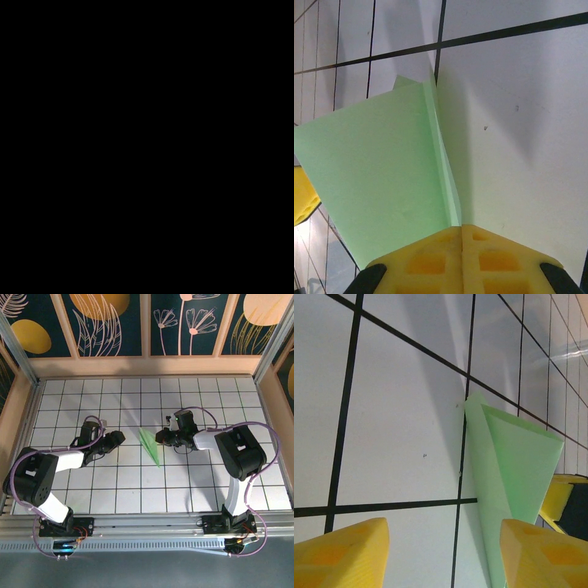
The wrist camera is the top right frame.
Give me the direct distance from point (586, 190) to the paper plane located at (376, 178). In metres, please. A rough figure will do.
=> 0.09 metres
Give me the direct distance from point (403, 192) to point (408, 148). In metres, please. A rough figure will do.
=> 0.02 metres
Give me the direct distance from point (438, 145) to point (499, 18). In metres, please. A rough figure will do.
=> 0.07 metres
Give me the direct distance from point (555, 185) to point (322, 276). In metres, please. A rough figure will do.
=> 0.38 metres
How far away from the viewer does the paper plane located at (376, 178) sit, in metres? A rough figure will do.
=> 0.12 metres
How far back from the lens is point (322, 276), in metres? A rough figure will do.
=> 0.35 metres
